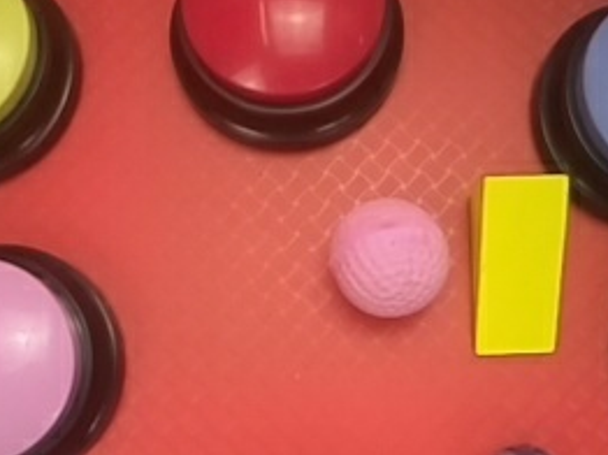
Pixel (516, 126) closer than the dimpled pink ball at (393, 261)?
No
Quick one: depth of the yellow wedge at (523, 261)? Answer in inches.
10.5in
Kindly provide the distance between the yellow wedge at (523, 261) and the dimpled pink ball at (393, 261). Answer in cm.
5.0cm
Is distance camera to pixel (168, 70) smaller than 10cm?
No
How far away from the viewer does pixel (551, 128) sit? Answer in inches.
11.0in
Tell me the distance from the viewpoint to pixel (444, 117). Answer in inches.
11.7in
